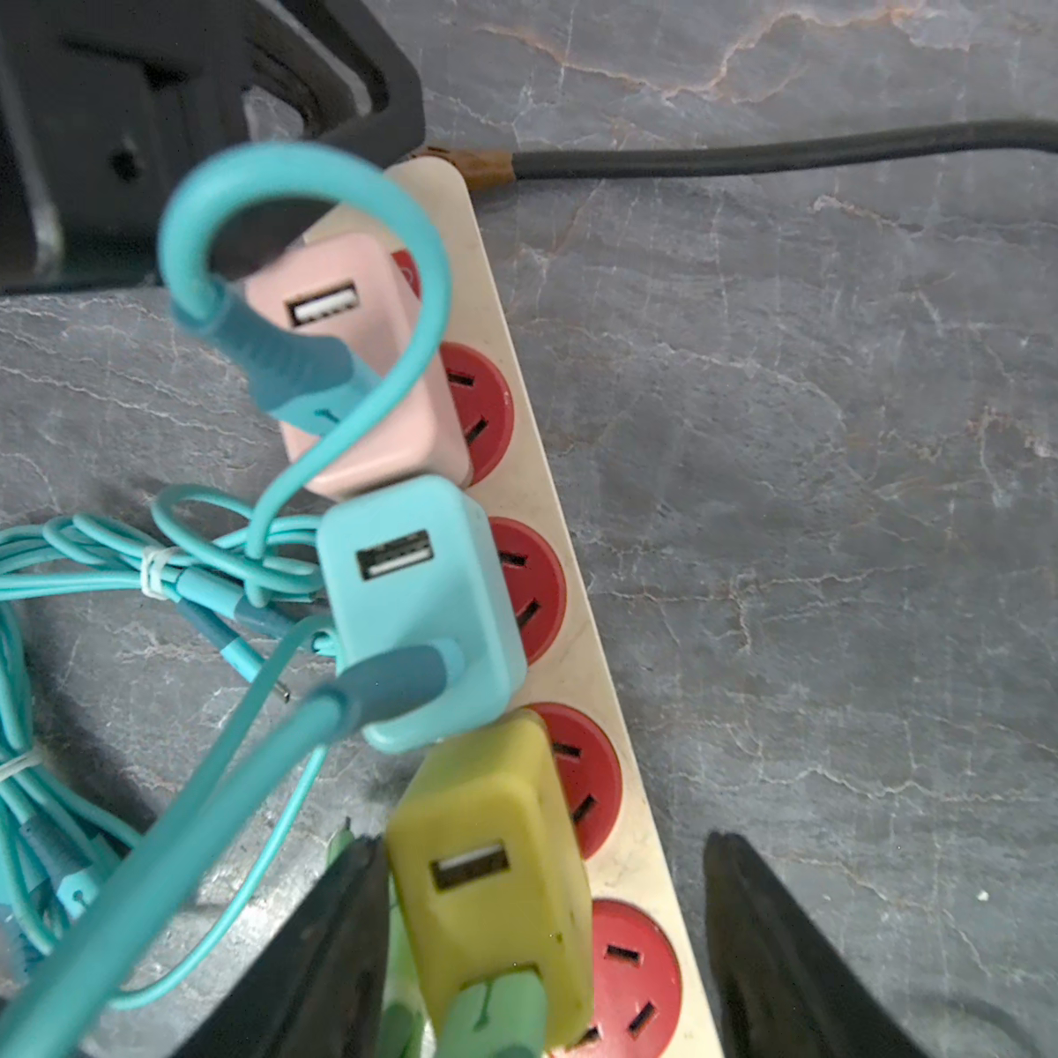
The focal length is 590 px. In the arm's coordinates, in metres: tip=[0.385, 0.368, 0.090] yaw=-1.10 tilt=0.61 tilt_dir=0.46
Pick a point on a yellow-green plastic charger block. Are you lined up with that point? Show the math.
Yellow-green plastic charger block: at (488, 826)
Going straight down, the gripper lands at: (550, 865)
Offset right in the image ≈ -0.009 m
Offset up in the image ≈ 0.008 m
Image right, in the arm's axes = (cos(yaw), sin(yaw)) = (cos(-1.10), sin(-1.10)) = (0.454, -0.891)
Image up, in the arm's axes = (-sin(yaw), cos(yaw)) = (0.891, 0.454)
Move = offset right × image right + offset up × image up = -0.009 × (0.454, -0.891) + 0.008 × (0.891, 0.454) = (0.003, 0.012) m
Target = tip + move = (0.385, 0.368) + (0.003, 0.012) = (0.388, 0.380) m
Length of the move = √(0.003² + 0.012²) = 0.012 m
Lined up (within 0.02 m)? 0.012 < 0.02, so yes
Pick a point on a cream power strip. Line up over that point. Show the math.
Cream power strip: at (581, 659)
Going straight down, the gripper lands at: (550, 865)
Offset right in the image ≈ 0.007 m
Offset up in the image ≈ 0.028 m
Image right, in the arm's axes = (cos(yaw), sin(yaw)) = (cos(-1.10), sin(-1.10)) = (0.454, -0.891)
Image up, in the arm's axes = (-sin(yaw), cos(yaw)) = (0.891, 0.454)
Move = offset right × image right + offset up × image up = 0.007 × (0.454, -0.891) + 0.028 × (0.891, 0.454) = (0.028, 0.006) m
Target = tip + move = (0.385, 0.368) + (0.028, 0.006) = (0.413, 0.374) m
Length of the move = √(0.028² + 0.006²) = 0.029 m
Lined up before moving (within 0.02 m)? 0.029 ≥ 0.02, so no
